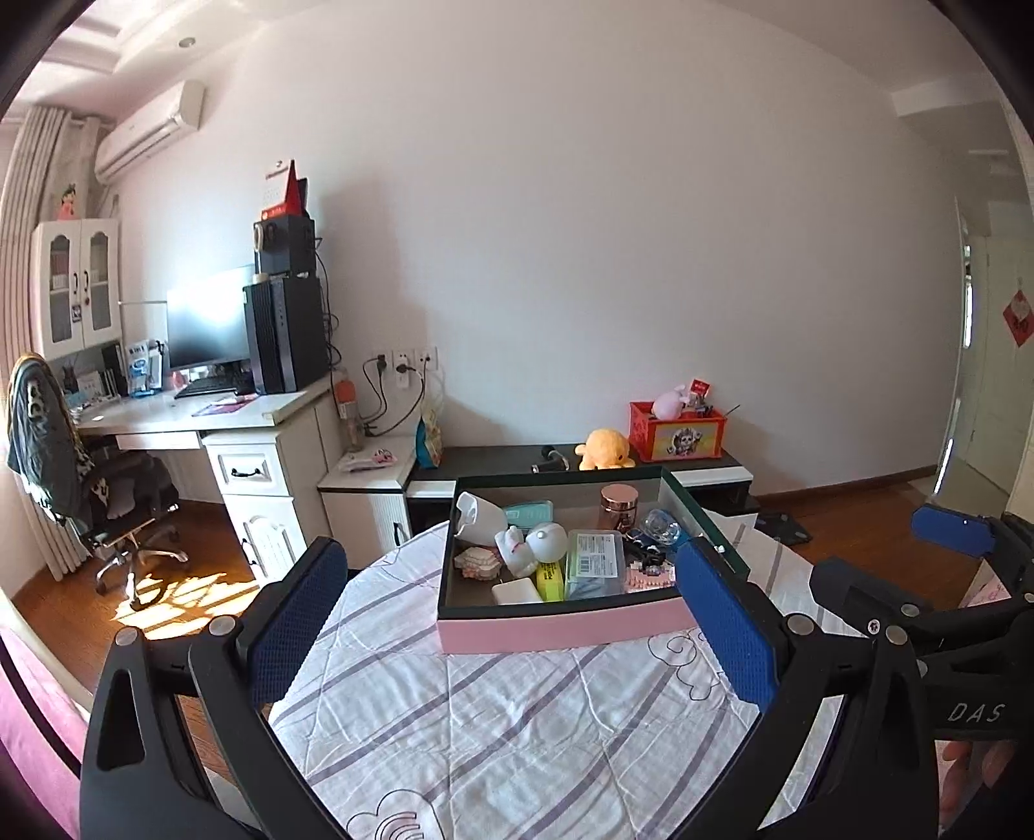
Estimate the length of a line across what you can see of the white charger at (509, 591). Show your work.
Actual size ≈ 4.0 cm
Endpoints: (492, 593), (536, 590)
Size in pixels = √((536 - 492)² + (593 - 590)²) = 44 px
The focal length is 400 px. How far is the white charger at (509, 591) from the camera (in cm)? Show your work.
Distance from the camera = focal length × actual size / size in pixels = 400 × 4.0 / 44 = 36.4 cm
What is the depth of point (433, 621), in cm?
34.0
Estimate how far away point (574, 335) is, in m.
1.435
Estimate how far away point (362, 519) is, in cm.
122.7
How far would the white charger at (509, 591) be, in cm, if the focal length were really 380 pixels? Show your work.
Distance from the camera = focal length × actual size / size in pixels = 380 × 4.0 / 44 = 34.5 cm
